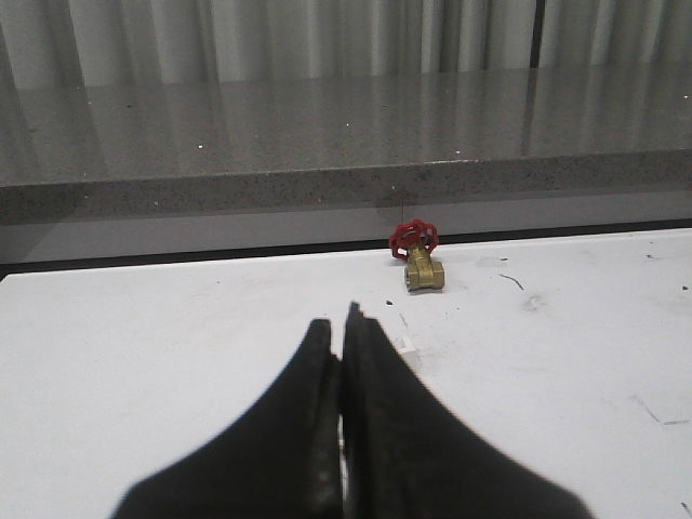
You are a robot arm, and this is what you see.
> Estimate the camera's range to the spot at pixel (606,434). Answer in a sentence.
From the viewpoint of this photo, the spot at pixel (606,434) is 33.7 cm away.
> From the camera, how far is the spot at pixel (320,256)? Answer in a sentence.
The scene depth at the spot at pixel (320,256) is 57.6 cm.
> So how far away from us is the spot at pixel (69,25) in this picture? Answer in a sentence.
Measured from the camera, the spot at pixel (69,25) is 108.5 cm away.
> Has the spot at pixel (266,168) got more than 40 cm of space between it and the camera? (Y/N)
Y
